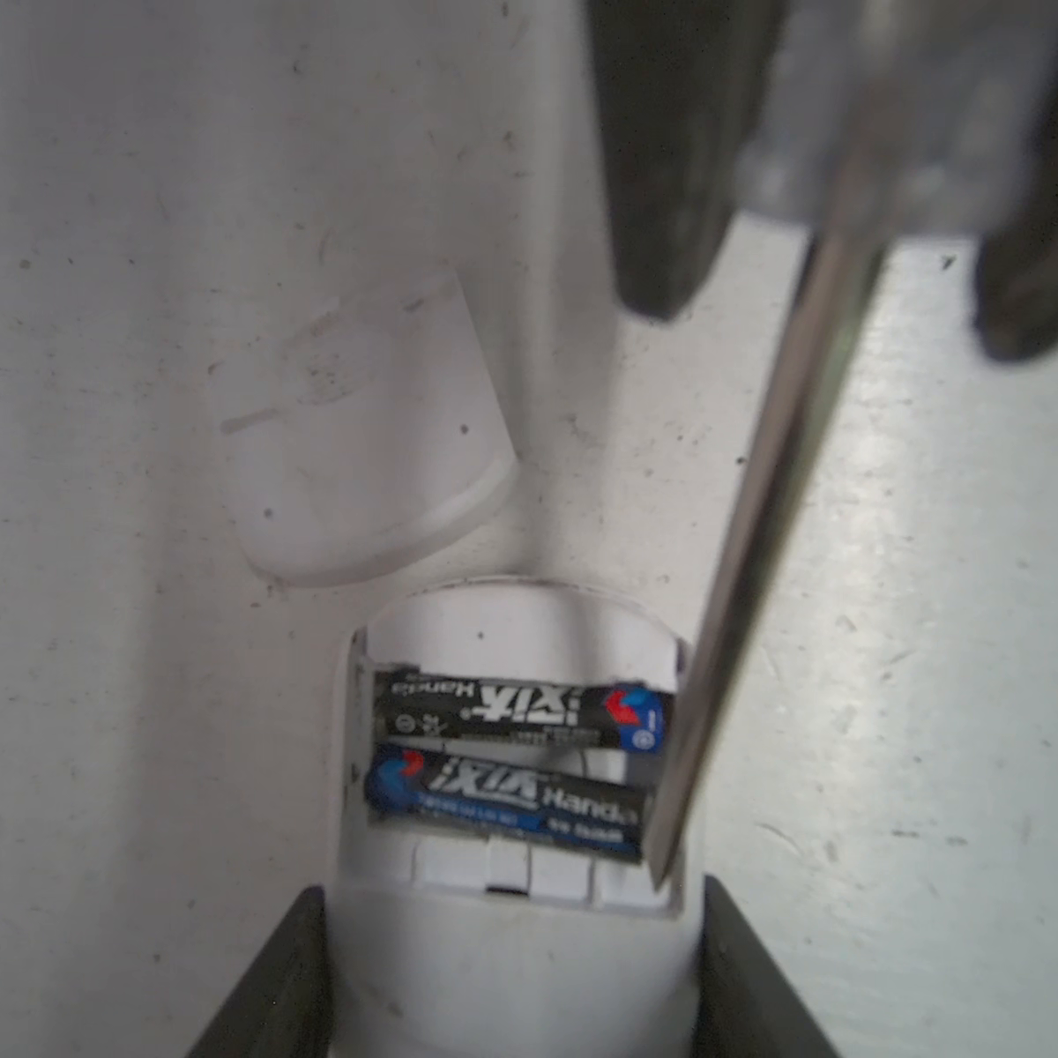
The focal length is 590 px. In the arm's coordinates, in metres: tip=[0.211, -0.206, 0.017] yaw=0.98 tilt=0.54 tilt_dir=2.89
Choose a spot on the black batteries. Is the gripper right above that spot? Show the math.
Black batteries: pixel (512, 715)
Where the gripper would land: (483, 888)
Gap right in the picture ≈ 0.008 m
Gap up in the picture ≈ 0.032 m
Picture right, in the arm's axes = (cos(yaw), sin(yaw)) = (cos(0.98), sin(0.98)) = (0.557, 0.830)
Picture up, in the arm's axes = (-sin(yaw), cos(yaw)) = (-0.830, 0.557)
Move = gap right * picture right + gap up * picture up = 0.008 * (0.557, 0.830) + 0.032 * (-0.830, 0.557) = (-0.022, 0.024) m
New position = tip + move = (0.211, -0.206) + (-0.022, 0.024) = (0.189, -0.182) m
Length of the move = sqrt((-0.022)^2 + 0.024^2) = 0.033 m
Lined up (within 0.02 m)? 0.033 >= 0.02, so no
